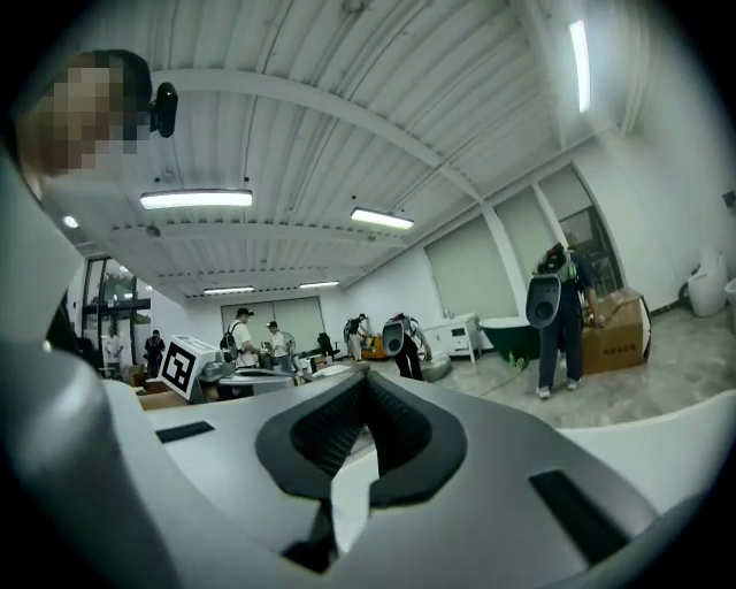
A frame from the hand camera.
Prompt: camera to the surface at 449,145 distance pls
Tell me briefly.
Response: 1.59 metres or so.

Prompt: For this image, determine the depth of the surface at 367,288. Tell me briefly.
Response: Close to 5.48 metres.

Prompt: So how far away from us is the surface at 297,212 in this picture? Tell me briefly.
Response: The depth is 2.22 metres.

